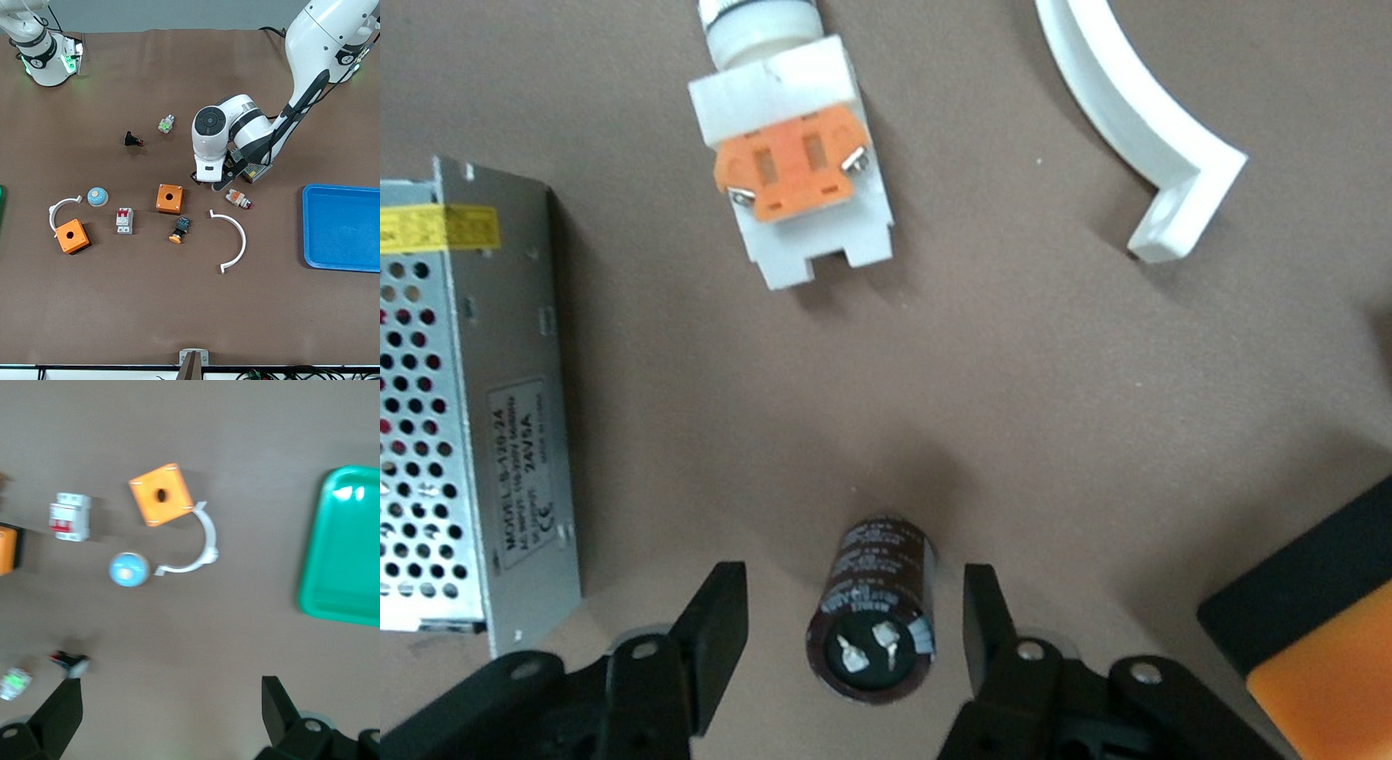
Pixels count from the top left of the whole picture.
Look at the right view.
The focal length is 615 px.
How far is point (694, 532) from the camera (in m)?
0.183
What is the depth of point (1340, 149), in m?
0.154
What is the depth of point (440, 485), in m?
0.145
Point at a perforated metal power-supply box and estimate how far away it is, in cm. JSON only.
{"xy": [469, 404], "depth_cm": 14.2}
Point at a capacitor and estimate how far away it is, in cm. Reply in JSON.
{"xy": [873, 610], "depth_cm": 13.0}
